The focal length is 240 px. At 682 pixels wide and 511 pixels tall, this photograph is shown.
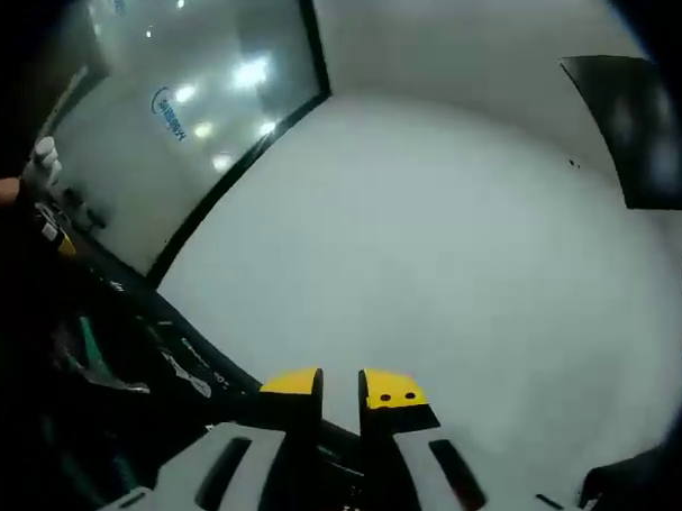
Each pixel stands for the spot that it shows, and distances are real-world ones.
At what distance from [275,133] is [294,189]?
0.50 metres

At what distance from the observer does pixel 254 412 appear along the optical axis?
6.5 centimetres

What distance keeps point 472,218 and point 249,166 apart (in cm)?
101.0

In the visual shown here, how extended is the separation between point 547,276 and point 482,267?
26.9 centimetres

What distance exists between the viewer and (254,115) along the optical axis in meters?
0.98

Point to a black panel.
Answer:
(627,113)

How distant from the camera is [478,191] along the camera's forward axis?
2.569ft

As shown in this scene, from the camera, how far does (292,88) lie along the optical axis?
1.11 metres

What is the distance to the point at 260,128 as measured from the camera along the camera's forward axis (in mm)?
1061

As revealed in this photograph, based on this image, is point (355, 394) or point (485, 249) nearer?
point (355, 394)

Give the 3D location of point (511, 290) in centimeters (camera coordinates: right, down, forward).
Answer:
(51.9, 10.4, 58.2)

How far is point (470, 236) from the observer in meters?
0.70

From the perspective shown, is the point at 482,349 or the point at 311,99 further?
the point at 311,99

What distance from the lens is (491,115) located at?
98.6 cm

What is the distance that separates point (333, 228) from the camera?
791mm

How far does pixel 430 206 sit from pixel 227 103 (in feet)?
3.18

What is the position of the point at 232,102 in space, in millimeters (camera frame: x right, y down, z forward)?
(-498, -699, 836)

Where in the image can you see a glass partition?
(178,113)

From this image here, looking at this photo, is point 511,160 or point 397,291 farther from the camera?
point 511,160

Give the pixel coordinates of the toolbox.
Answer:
(133,361)
